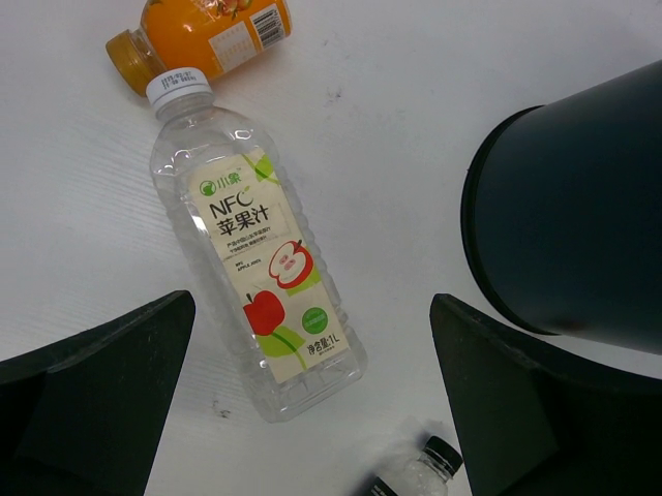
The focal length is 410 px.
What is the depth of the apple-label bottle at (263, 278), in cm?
25.3
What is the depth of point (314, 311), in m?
0.248
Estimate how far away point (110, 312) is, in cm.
28.6
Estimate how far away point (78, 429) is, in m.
0.082
